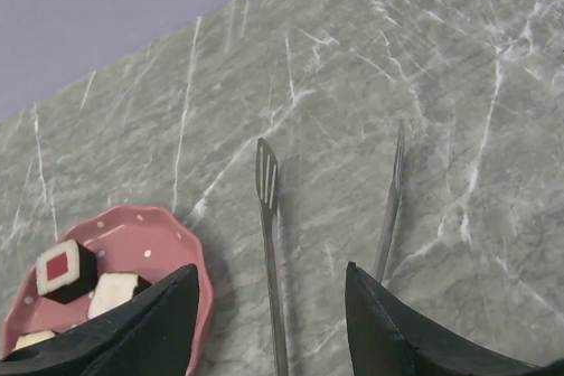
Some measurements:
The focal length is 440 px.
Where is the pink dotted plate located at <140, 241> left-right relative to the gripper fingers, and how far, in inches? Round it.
5 in to the left.
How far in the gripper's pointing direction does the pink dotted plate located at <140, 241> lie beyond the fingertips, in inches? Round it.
6 in.
